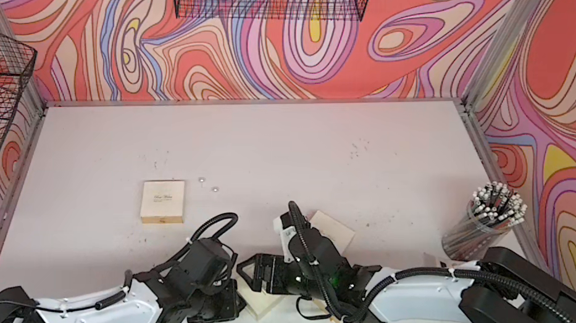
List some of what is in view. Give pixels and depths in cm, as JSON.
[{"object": "cream drawer jewelry box", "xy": [162, 201], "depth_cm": 98.8}]
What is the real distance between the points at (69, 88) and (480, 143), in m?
1.11
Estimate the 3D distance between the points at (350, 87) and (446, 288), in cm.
79.4
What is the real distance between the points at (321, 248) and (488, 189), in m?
0.38
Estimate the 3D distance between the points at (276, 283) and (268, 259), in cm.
4.4
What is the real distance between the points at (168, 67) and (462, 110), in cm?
81.0
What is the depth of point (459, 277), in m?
0.53
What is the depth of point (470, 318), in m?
0.48
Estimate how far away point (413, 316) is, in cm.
59.0
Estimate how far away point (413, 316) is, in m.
0.59
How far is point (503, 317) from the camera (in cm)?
46.5
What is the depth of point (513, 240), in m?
0.97
